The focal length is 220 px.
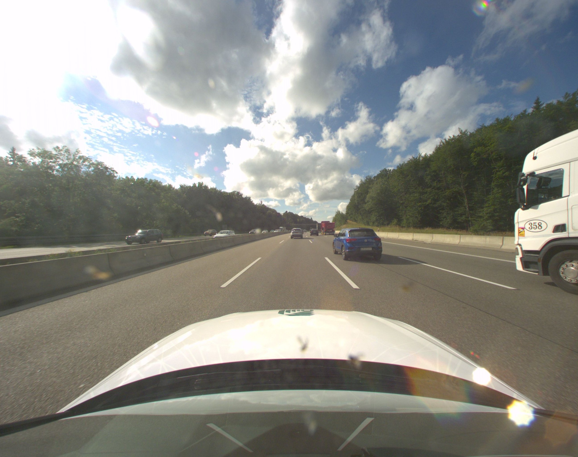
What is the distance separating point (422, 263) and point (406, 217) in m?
60.4

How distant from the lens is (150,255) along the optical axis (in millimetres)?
9483

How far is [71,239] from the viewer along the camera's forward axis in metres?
26.6

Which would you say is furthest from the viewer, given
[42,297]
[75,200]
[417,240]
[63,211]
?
[75,200]

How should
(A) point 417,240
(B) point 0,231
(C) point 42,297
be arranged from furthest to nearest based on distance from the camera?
(B) point 0,231 > (A) point 417,240 > (C) point 42,297

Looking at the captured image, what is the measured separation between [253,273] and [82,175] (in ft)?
143

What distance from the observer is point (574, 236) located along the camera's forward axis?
4.71 metres

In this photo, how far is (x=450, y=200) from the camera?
5101 centimetres

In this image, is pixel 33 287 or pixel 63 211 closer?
pixel 33 287

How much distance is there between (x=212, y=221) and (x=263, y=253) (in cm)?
7013

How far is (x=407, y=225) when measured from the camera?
5842 centimetres

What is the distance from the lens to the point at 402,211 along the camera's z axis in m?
69.2

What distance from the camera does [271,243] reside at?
23374 millimetres

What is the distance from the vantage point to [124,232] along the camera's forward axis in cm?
4038

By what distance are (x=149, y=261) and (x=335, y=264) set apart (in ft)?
26.0

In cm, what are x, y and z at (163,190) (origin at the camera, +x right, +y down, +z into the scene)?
(-3293, -927, 5480)

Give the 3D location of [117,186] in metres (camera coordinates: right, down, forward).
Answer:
(-37.01, -8.37, 45.58)

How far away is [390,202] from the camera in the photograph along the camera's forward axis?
74.3 m

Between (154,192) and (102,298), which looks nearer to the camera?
(102,298)

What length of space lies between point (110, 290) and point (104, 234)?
39792 mm

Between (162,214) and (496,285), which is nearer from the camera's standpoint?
(496,285)

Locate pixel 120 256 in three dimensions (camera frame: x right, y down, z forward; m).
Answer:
(-6.31, 1.05, 7.91)

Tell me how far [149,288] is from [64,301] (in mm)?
1607
